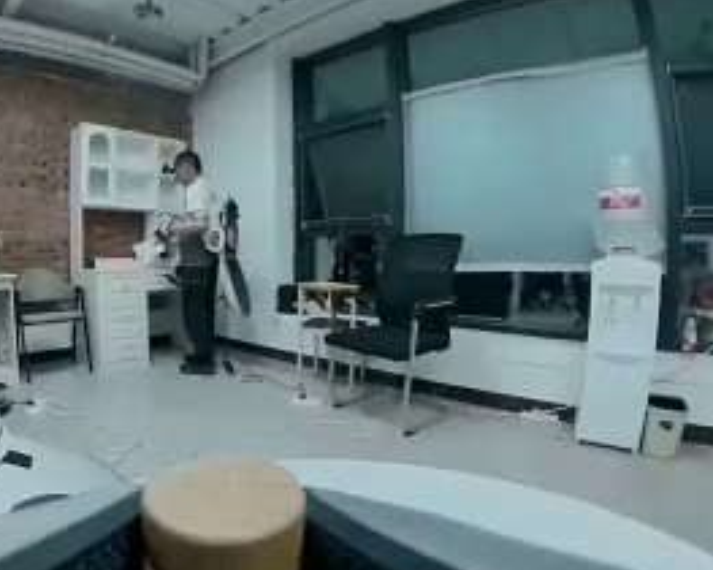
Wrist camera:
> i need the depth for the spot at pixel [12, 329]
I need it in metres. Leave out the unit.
2.006
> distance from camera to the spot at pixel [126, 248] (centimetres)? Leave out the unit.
306.4
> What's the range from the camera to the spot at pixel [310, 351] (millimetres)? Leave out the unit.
3008
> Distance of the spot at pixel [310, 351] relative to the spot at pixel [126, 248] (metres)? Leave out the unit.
1.785
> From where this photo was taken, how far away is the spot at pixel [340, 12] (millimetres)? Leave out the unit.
2658
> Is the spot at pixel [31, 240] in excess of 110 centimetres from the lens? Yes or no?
yes
